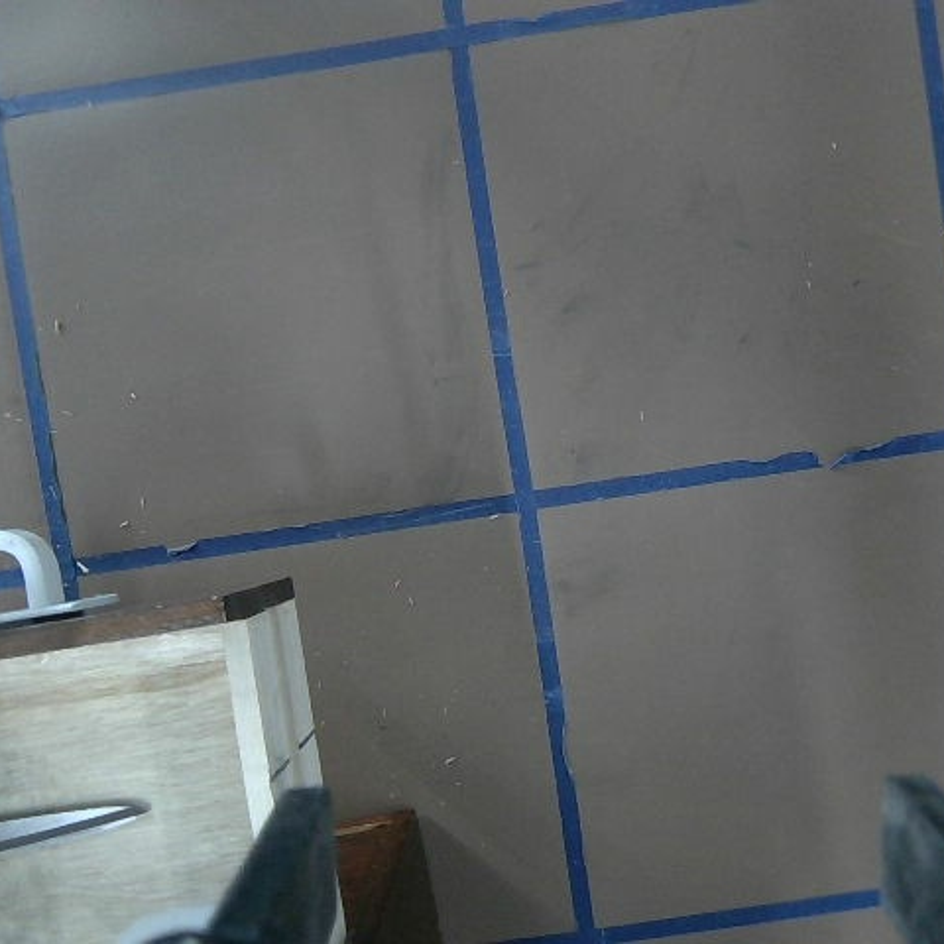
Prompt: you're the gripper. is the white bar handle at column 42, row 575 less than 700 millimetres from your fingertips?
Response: Yes

